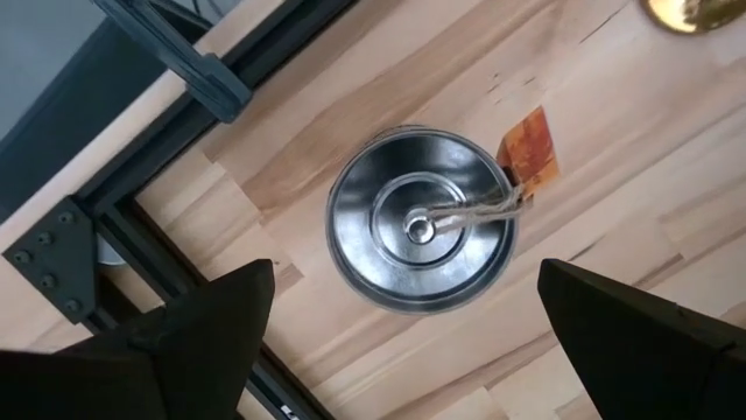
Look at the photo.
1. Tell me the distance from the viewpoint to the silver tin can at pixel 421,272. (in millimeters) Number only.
156
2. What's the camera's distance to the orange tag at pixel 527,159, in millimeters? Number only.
153
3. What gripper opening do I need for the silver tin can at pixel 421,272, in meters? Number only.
0.075
